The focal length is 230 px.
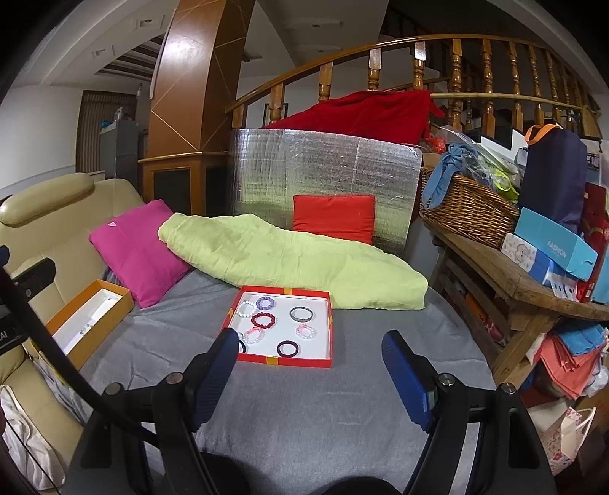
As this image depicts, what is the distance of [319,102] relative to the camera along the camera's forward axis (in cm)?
101.9

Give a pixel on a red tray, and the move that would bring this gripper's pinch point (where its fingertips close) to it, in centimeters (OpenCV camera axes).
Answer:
[330,327], offset (5.3, 11.2, 44.2)

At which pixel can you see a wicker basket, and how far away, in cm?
(468, 213), 68.1 cm

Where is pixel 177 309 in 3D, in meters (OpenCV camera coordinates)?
(-0.373, 0.119, 0.587)

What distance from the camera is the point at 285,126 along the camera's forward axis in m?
1.03

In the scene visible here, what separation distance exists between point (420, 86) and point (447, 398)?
145.5cm

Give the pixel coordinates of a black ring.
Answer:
(288, 348)

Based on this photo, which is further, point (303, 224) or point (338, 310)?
point (303, 224)

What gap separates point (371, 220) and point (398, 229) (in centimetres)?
16.8

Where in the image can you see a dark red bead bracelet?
(263, 319)

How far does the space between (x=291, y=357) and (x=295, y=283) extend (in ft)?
0.84

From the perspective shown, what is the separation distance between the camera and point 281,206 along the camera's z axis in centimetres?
123.3

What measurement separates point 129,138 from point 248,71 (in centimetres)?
263.8

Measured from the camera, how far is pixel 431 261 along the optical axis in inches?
48.68

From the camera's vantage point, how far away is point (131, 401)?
0.190ft

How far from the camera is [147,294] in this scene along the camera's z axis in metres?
0.59

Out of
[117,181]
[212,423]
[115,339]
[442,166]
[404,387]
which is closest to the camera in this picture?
[404,387]

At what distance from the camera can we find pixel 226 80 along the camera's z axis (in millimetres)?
924

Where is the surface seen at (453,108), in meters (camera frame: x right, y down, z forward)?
(0.828, -0.908, 0.904)

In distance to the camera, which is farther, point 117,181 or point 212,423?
point 117,181

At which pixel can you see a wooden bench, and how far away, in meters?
[506, 273], 0.452 meters

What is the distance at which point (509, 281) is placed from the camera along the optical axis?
427 millimetres
